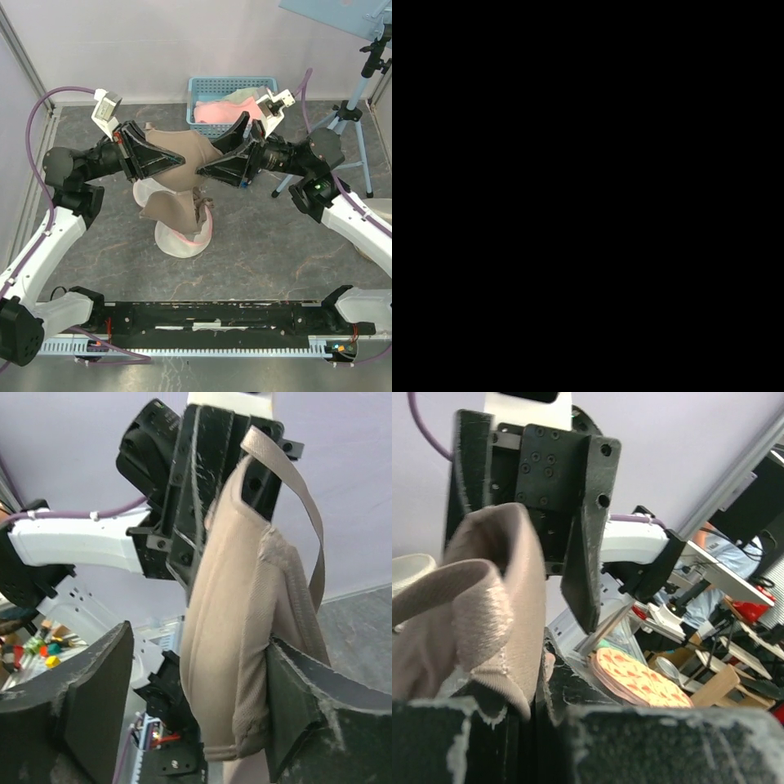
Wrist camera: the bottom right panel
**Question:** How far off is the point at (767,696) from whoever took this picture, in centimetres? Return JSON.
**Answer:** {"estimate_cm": 322}

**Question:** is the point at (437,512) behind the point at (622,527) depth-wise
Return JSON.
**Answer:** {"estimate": true}

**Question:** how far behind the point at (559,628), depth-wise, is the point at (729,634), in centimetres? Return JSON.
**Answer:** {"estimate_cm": 252}

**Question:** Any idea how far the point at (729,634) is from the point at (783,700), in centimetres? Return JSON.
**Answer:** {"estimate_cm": 81}

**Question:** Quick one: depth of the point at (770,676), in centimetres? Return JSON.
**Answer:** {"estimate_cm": 328}

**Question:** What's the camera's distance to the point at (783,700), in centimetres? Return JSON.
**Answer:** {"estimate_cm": 332}

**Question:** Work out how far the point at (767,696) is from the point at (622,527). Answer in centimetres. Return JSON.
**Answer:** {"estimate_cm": 328}

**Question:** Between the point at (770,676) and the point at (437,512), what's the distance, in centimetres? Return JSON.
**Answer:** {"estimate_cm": 329}

